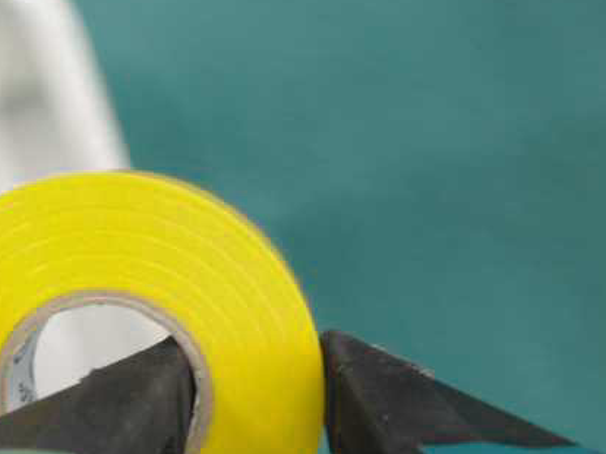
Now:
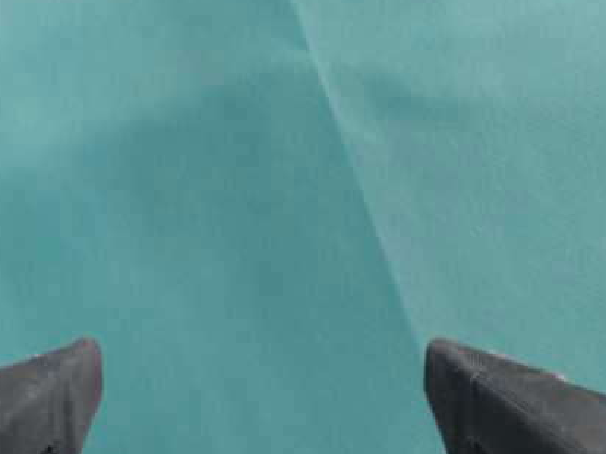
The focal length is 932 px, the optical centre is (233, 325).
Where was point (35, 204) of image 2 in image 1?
[371, 226]
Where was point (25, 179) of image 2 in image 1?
[360, 199]
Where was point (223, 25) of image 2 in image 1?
[585, 47]
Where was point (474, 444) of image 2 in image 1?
on the gripper
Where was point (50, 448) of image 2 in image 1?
on the gripper
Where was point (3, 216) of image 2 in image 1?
[335, 236]
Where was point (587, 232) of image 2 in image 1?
out of view
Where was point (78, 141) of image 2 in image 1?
[419, 162]
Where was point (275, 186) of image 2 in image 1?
out of view
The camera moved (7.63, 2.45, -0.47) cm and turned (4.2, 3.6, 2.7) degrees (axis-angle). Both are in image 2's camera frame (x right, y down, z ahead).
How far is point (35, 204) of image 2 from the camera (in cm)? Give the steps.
Same point in image 1: (371, 226)
Lens distortion: small
With the camera's turn undone = (371, 226) rotated by (-4.2, -3.6, -2.7) degrees = (308, 290)
Shift in x = 308 - 35 = 273 px
Pixels from centre = 308 - 233 = 75 px
Depth = (focal length * move right - pixels from centre * move ahead) / shift = (932 * 7.63 - 75 * (-0.47)) / 273 = (7111.16 - (-35.25)) / 273 = 7146.41 / 273 = 26.2 cm
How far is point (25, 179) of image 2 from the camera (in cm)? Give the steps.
Same point in image 1: (360, 199)
Lens distortion: small
With the camera's turn undone = (360, 199) rotated by (-4.2, -3.6, -2.7) degrees = (296, 264)
Shift in x = 296 - 25 = 271 px
Pixels from centre = 296 - 233 = 63 px
Depth = (focal length * move right - pixels from centre * move ahead) / shift = (932 * 7.63 - 63 * (-0.47)) / 271 = (7111.16 - (-29.61)) / 271 = 7140.77 / 271 = 26.3 cm
